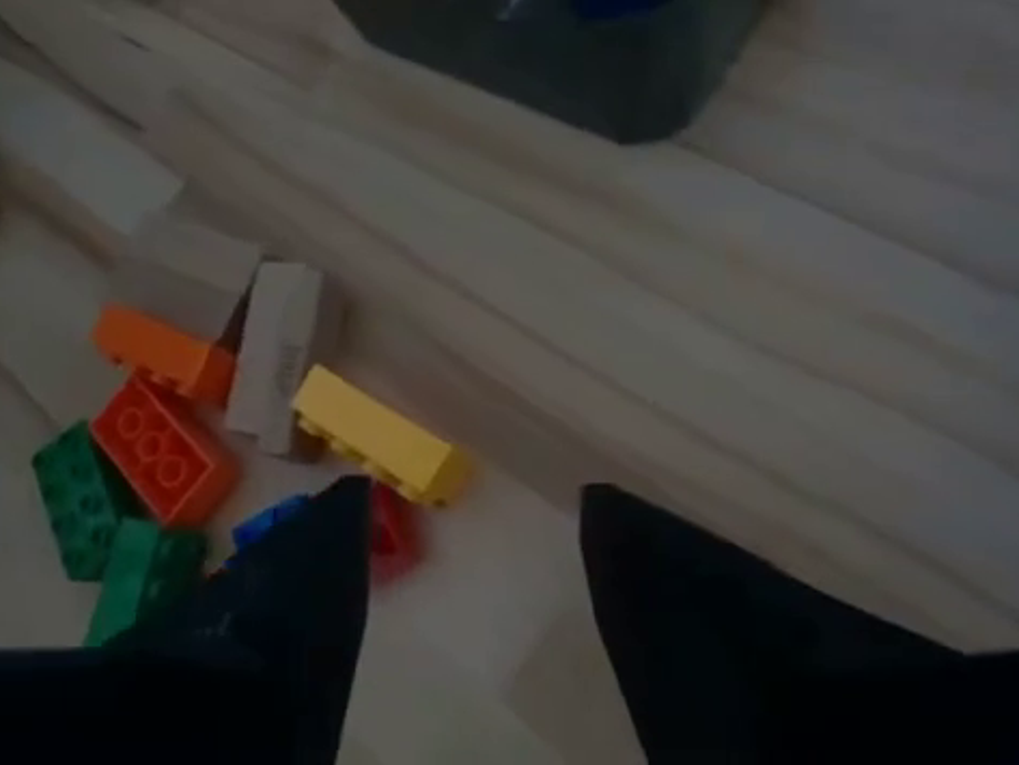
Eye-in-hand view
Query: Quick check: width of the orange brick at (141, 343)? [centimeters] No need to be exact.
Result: Around 2 cm across.
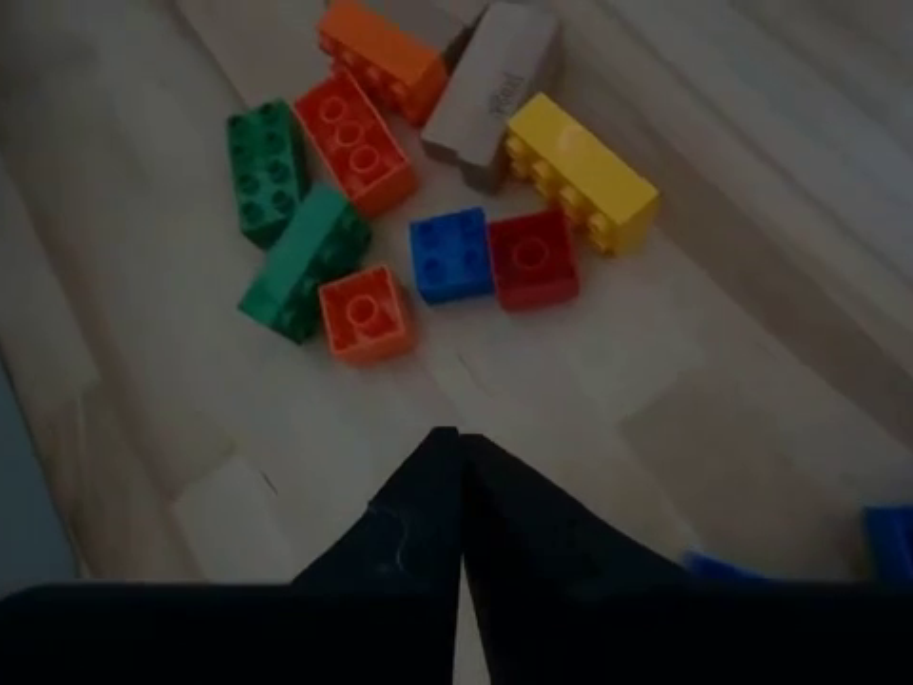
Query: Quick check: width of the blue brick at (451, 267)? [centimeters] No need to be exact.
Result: Around 3 cm across.
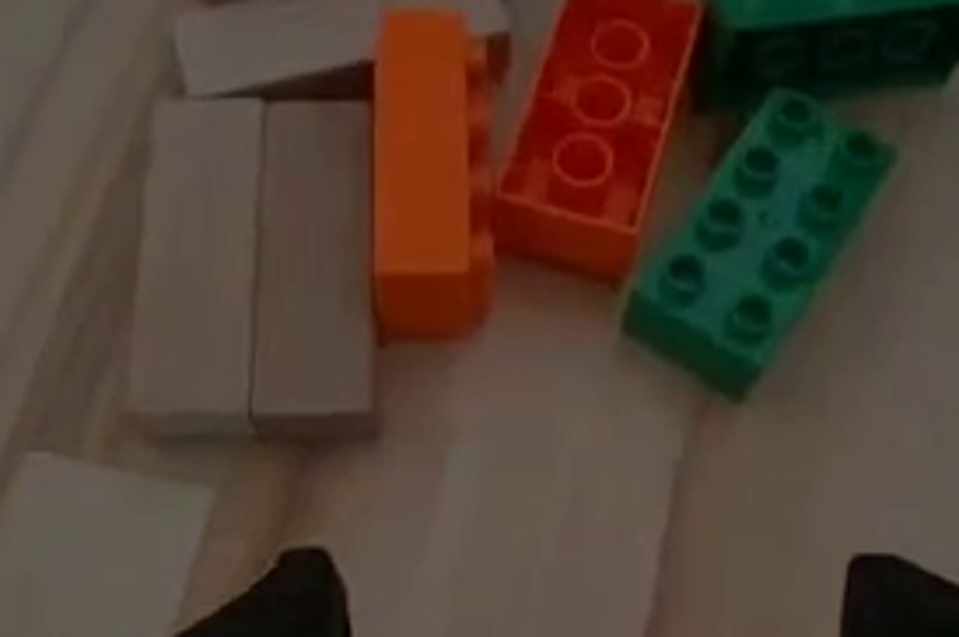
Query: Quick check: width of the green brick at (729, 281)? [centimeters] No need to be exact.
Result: Around 3 cm across.
